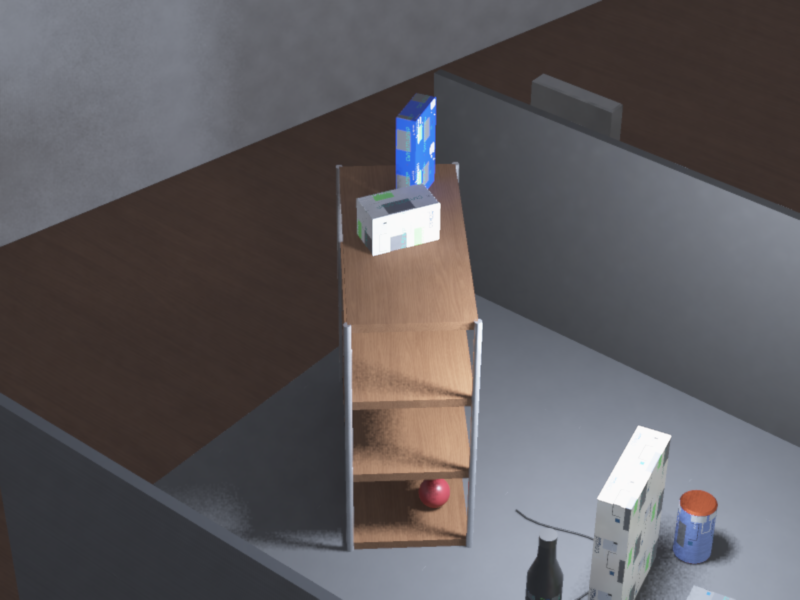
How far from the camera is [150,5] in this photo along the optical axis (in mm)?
5442

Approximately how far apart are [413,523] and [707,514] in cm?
51.8

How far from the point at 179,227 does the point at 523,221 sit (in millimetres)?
2182

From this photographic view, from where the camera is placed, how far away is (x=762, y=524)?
10.728ft

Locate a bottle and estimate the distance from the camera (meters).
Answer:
(545, 570), 2.940 meters

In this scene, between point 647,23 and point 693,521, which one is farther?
point 647,23

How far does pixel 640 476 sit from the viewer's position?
9.681 ft

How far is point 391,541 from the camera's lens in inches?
126.23

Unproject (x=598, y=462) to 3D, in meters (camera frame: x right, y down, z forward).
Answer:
(0.370, 0.303, 3.400)

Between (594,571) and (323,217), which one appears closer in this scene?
(594,571)

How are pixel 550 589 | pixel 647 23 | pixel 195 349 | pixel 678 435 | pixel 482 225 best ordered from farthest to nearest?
pixel 647 23 > pixel 195 349 > pixel 482 225 > pixel 678 435 > pixel 550 589

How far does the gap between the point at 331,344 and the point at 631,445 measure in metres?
2.208

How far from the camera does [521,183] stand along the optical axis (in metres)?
3.575

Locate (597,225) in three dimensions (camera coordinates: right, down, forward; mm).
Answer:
(379, -143, 3498)

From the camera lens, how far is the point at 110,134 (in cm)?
557.9

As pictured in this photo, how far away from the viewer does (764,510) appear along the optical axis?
3.299m

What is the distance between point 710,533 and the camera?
10.345 ft

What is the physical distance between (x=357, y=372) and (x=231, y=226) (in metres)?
2.596
